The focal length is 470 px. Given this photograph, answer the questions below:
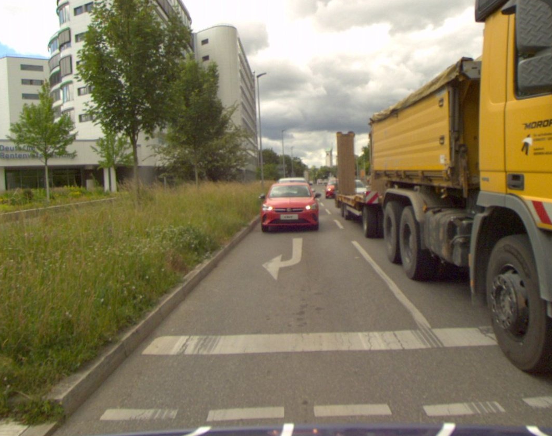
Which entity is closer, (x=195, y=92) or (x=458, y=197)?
(x=458, y=197)

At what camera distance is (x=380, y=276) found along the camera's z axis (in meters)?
7.81

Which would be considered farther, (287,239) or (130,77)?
(287,239)

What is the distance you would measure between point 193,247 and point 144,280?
8.27 ft

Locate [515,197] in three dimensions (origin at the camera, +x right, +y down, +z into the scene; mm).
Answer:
(1682, -149, 3283)

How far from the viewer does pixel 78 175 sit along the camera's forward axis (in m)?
53.8

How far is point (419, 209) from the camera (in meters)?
6.72

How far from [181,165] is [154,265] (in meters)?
23.6

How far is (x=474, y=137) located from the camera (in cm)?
402

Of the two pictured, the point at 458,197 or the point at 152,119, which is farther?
the point at 152,119

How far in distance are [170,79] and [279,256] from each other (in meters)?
5.83

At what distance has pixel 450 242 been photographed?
212 inches

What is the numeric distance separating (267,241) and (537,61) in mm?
10179

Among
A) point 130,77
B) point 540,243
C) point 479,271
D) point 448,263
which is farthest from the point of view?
point 130,77

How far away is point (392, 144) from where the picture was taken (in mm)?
7326

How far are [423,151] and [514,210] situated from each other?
7.71 feet

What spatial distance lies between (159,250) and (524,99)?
6.64m

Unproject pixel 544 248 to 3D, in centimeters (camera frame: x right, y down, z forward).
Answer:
(175, 19, 306)

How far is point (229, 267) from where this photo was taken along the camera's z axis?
29.7 feet

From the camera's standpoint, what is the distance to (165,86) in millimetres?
12244

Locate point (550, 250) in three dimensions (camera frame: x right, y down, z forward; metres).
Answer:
(1.77, 0.20, 3.03)

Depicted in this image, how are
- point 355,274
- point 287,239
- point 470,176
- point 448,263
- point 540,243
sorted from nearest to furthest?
1. point 540,243
2. point 470,176
3. point 448,263
4. point 355,274
5. point 287,239

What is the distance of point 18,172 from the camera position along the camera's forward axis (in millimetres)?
51031
